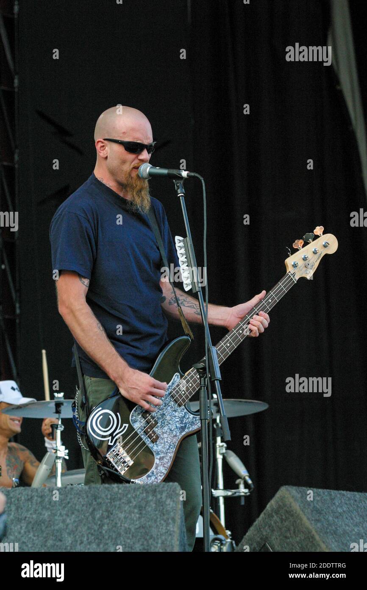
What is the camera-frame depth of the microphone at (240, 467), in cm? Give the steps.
Opposite edges: (225, 450), (253, 488)
True size parallel to the image plane ≈ 29.3 cm
Size in pixels = √((253 − 225)² + (488 − 450)²) = 47 px
Focal length ≈ 720 px
Depth = focal length × true size / size in pixels = 720 × 29.3 / 47 = 448.9 cm
